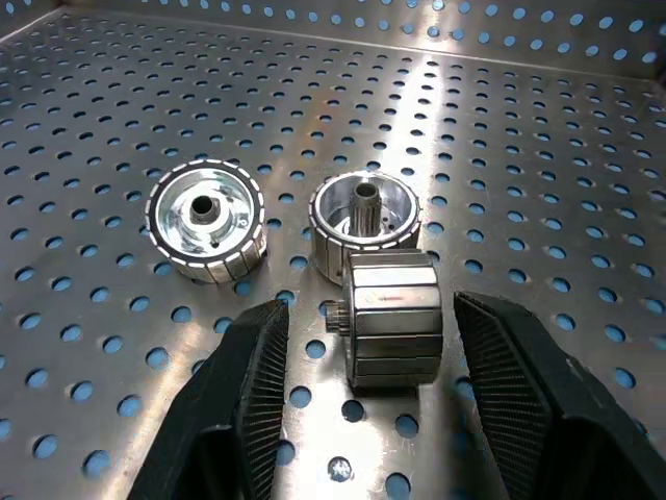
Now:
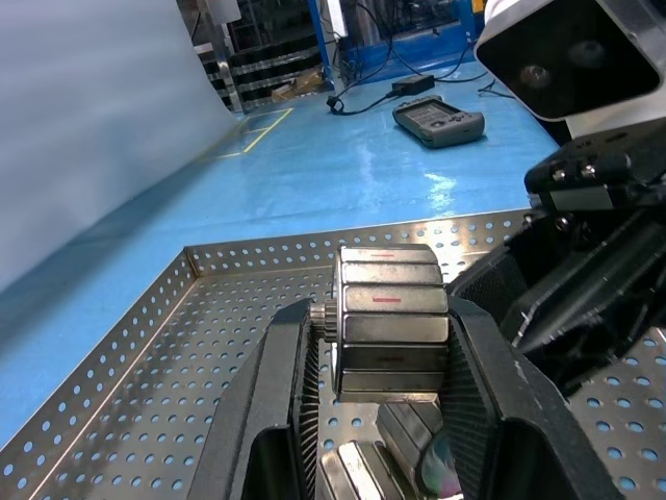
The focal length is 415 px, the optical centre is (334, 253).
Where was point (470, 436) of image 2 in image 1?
on the gripper
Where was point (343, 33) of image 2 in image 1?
out of view
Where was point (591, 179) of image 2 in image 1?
moved
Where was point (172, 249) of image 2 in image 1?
out of view
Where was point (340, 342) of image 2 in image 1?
on the gripper
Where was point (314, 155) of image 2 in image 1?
out of view
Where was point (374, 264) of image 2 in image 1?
moved
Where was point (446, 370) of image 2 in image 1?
on the gripper
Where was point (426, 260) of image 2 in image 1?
on the gripper
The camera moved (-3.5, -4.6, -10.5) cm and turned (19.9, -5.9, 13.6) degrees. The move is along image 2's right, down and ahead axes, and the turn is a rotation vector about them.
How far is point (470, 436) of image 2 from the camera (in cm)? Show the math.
Same point in image 1: it moves with the camera, so can't triangulate
Depth by eye ~ 7.1 cm
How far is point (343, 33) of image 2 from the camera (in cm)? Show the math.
Same point in image 1: out of view, so can't triangulate
Depth by eye ~ 111.8 cm
